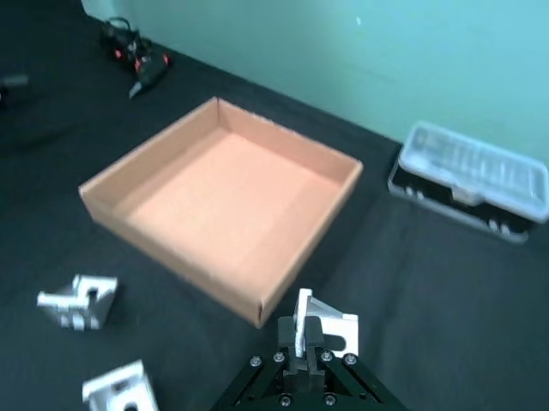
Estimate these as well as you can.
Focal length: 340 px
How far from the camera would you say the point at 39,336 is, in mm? 255 millimetres
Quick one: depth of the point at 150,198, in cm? 35.5 centimetres
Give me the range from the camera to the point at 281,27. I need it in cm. 74.5 centimetres
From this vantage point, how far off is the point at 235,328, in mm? 275 millimetres
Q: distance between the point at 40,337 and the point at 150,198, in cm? 15.6 centimetres
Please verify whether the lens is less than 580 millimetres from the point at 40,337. yes
